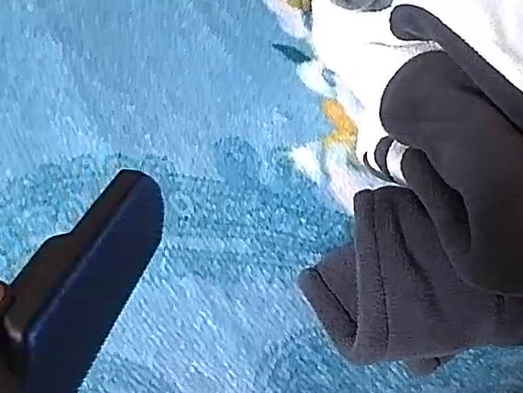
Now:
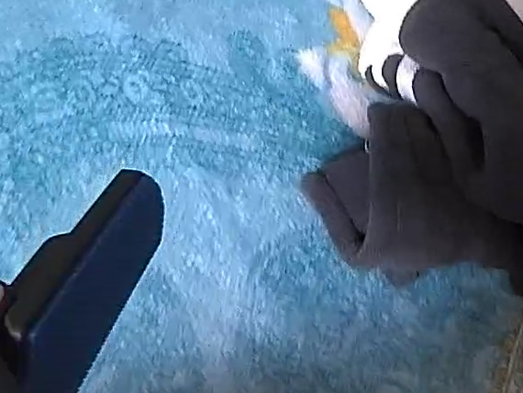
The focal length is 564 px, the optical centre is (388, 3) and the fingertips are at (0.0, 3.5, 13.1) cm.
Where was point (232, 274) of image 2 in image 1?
[238, 378]
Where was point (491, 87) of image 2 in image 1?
[473, 155]
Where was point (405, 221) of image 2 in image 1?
[397, 309]
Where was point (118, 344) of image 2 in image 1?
out of view
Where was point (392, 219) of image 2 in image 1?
[382, 308]
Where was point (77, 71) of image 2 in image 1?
[66, 193]
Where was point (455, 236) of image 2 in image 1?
[458, 317]
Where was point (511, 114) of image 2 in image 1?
[496, 180]
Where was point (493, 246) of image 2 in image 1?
[504, 322]
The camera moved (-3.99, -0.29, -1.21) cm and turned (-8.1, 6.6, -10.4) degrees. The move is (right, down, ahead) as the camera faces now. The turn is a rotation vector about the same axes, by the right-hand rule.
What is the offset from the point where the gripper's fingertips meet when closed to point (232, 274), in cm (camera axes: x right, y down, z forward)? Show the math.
Same point in image 1: (238, 378)
Lens distortion: too large to triangulate
Depth by eye ≈ 19.7 cm
Right of the camera ≈ -6.1 cm
Down from the camera ≈ 10.6 cm
Offset = (right, down, depth) - fingertips = (-6.1, 10.6, 19.7) - (0.0, 3.5, 13.1) = (-6.1, 7.1, 6.6) cm
Is that point where the fingertips would close? no
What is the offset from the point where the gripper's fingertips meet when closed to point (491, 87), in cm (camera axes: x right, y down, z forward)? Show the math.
Same point in image 1: (473, 155)
Lens distortion: small
With the camera's turn undone = (473, 155) rotated by (8.1, -6.6, 10.4) degrees = (386, 78)
Parallax in x = 386 - 491 = -105 px
Pixels from centre = 386 - 388 = -2 px
Depth = (focal length · move right - pixels from centre · move ahead) / parallax = (564 · (-3.99) - (-2) · (-1.21)) / (-105) = (-2250.36 - 2.42) / (-105) = -2252.78 / (-105) = 21.5 cm
Right of the camera = (x - centre x) · depth / focal length = (491 - 388) · 21.5 / 564 = 3.9 cm
Down from the camera = (y - centre y) · depth / focal length = (87 - 3) · 21.5 / 564 = 3.2 cm
Offset = (right, down, depth) - fingertips = (3.9, 3.2, 21.5) - (0.0, 3.5, 13.1) = (3.9, -0.3, 8.4) cm
Is that point where the fingertips would close? no
